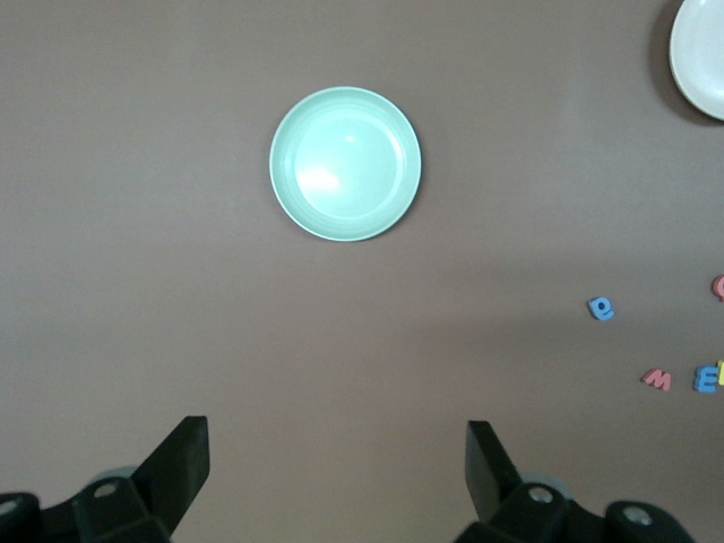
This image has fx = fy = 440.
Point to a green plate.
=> (345, 164)
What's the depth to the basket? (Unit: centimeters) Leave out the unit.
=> No basket visible
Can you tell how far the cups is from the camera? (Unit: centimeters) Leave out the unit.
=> No cups visible
